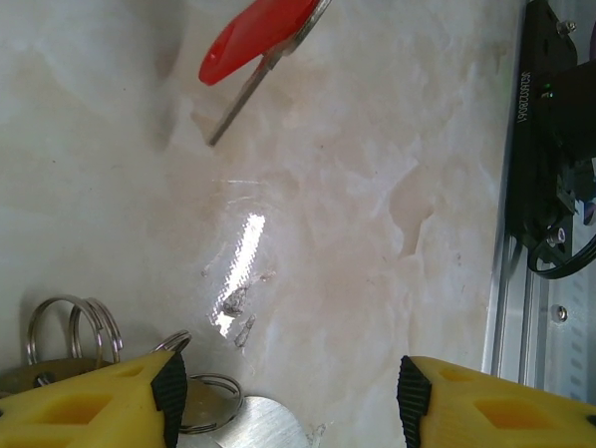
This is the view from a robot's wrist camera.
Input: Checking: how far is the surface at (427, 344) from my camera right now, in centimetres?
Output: 17.6cm
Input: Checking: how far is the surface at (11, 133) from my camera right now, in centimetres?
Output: 9.4cm
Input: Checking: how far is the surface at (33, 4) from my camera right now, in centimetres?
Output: 10.1cm
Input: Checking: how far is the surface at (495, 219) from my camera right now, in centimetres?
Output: 22.9cm
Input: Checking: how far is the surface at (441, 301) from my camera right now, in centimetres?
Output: 18.7cm
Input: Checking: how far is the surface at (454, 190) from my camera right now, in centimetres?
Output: 20.7cm
